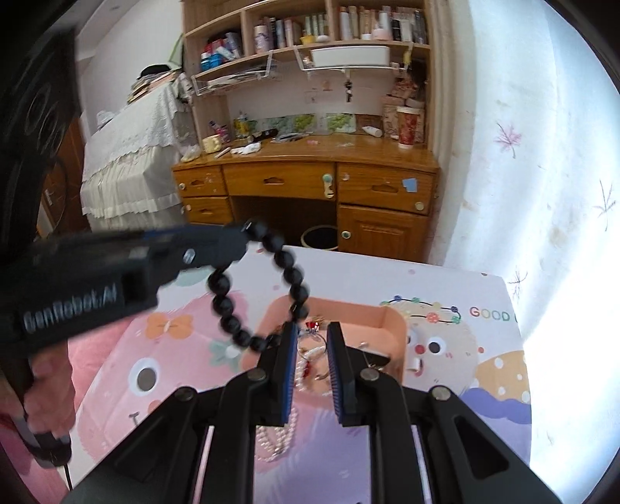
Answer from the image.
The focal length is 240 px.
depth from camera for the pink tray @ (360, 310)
About 29.6 cm.

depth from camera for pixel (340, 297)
About 36.1 cm.

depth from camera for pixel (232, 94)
About 110.7 cm.

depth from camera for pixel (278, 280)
About 40.1 cm.

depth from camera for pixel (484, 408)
About 19.4 cm.

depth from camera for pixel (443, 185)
About 61.5 cm.

